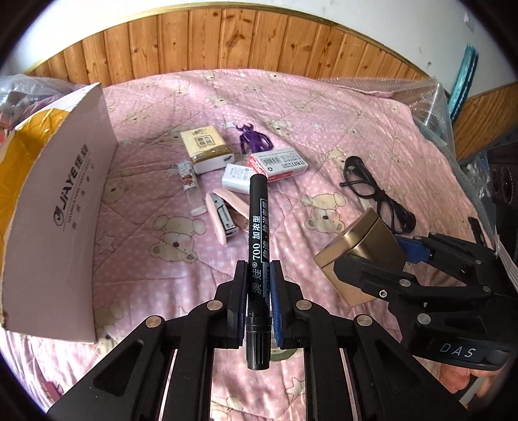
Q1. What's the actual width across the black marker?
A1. 1.2 cm

